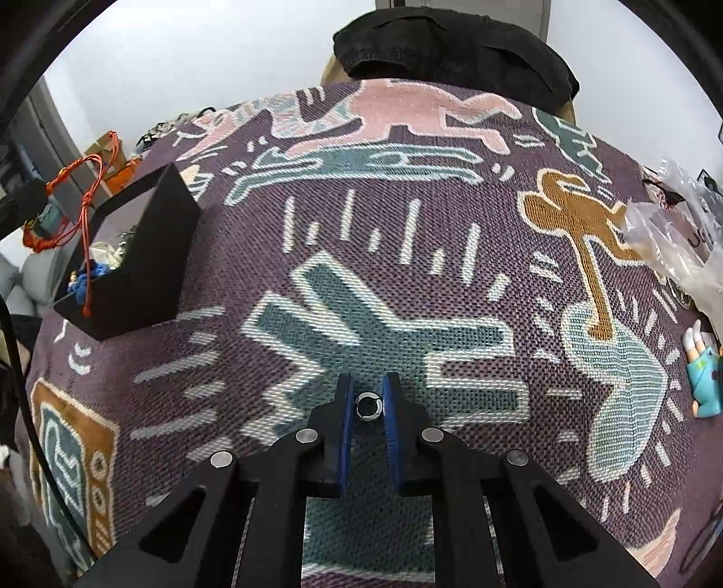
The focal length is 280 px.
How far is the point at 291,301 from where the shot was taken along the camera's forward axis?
0.513ft

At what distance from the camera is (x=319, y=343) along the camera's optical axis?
14.3cm

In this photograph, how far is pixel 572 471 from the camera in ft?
0.318

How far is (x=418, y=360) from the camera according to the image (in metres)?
0.136

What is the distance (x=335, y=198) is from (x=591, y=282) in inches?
7.82

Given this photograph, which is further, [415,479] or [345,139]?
[345,139]

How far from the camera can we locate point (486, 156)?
22.1 centimetres

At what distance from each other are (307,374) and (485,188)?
0.188 m

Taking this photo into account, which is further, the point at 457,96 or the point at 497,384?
the point at 457,96

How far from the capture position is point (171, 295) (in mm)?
155

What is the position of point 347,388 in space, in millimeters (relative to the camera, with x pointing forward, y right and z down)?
(109, -8, 31)

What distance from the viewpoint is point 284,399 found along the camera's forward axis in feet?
0.424

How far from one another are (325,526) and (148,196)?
0.898 feet

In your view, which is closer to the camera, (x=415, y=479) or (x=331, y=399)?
(x=415, y=479)

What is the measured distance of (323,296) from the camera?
0.512ft

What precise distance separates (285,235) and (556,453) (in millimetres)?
212

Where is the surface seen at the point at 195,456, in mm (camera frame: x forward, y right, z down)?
(115, -92, 78)

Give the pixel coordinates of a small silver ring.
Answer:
(369, 405)
